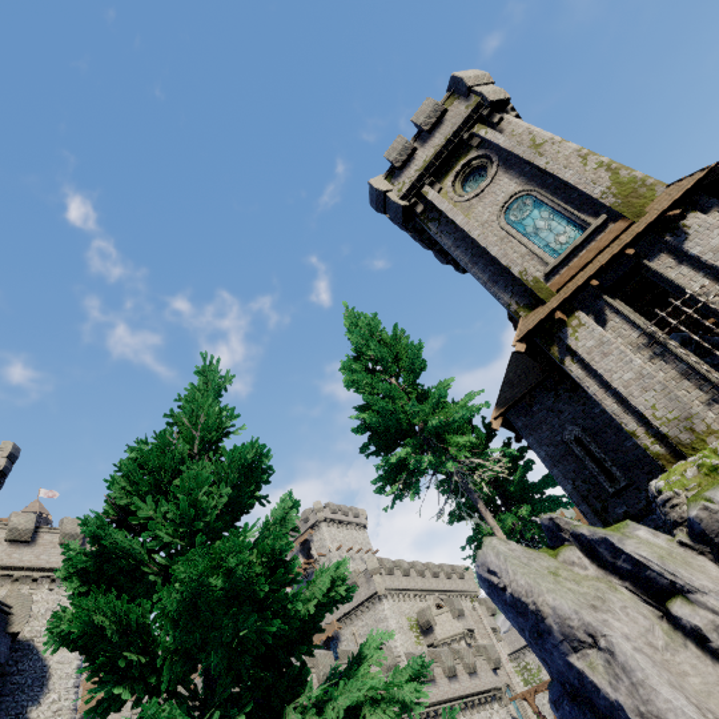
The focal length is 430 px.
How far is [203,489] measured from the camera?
541 centimetres

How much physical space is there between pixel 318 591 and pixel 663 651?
7191 mm

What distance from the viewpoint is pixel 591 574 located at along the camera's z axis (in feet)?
33.6

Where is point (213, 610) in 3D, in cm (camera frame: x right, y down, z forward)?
(-155, 266, 433)

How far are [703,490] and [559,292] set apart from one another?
24.6 ft

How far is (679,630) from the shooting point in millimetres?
8329

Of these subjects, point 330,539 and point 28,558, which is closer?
point 28,558

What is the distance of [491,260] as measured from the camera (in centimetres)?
1787

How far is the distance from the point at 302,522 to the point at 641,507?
60.3 meters

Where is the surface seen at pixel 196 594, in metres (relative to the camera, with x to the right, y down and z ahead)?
(-1.70, 2.45, 4.24)

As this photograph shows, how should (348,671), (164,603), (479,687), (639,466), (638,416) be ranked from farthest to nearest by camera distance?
(479,687) > (639,466) > (638,416) > (348,671) > (164,603)

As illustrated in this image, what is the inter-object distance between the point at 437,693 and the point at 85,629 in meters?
36.6

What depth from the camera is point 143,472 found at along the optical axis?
233 inches

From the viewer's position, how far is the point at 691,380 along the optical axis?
11614 mm

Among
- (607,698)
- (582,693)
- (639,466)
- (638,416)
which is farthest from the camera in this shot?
(639,466)

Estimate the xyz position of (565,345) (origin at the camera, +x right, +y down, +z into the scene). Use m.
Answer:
(6.58, -0.42, 14.25)

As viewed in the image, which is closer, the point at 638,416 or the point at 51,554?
the point at 638,416

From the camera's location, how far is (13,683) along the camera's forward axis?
20838 millimetres

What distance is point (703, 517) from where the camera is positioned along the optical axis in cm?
892

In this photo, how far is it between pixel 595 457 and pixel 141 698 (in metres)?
15.1

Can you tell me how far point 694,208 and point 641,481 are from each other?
8.33m

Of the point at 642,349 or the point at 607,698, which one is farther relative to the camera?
the point at 642,349

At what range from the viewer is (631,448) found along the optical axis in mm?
14617
